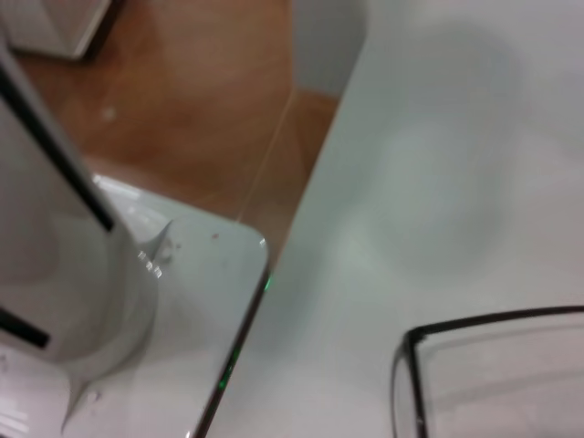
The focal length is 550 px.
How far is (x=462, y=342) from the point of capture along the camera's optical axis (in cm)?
49.1

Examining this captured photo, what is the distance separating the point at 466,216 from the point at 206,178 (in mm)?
915

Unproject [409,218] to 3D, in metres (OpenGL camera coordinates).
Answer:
(0.108, 0.002, -0.538)

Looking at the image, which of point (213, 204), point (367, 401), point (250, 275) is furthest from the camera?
point (213, 204)

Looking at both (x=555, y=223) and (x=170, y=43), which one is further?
(x=170, y=43)

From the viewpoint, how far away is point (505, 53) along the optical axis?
592 millimetres

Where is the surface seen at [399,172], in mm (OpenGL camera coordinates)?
(101, 49, -554)

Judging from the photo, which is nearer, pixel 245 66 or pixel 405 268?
pixel 405 268

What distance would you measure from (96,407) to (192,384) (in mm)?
110

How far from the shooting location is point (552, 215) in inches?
21.21

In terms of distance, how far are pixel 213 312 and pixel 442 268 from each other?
0.292 meters

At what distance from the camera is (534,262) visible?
0.522 m

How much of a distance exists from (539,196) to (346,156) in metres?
0.193

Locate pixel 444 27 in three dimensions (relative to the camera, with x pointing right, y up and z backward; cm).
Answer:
(15.9, 20.9, -60.3)

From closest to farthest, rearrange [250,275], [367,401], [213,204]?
1. [367,401]
2. [250,275]
3. [213,204]

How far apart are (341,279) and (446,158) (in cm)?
16.6

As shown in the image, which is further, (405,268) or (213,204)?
(213,204)

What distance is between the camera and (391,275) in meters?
0.518

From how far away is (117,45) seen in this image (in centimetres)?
148.8

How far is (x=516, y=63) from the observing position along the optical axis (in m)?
0.589

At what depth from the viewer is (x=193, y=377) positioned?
65.1 centimetres

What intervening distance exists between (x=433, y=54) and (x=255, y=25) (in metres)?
1.028

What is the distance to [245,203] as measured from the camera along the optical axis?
1.342m
